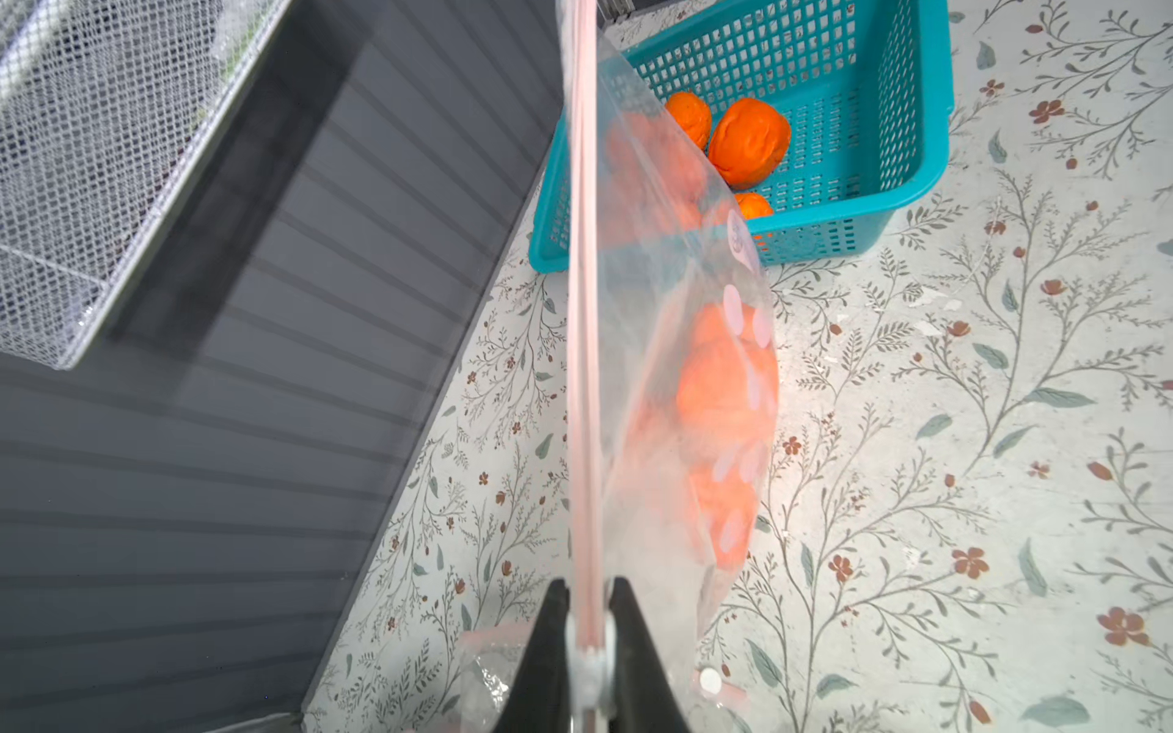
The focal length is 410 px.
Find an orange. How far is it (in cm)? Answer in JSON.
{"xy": [751, 138], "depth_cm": 39.1}
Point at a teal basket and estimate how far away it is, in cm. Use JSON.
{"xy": [849, 67], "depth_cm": 41.3}
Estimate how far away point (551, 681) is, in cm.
6.6
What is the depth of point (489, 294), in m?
0.648
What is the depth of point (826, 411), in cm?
33.9
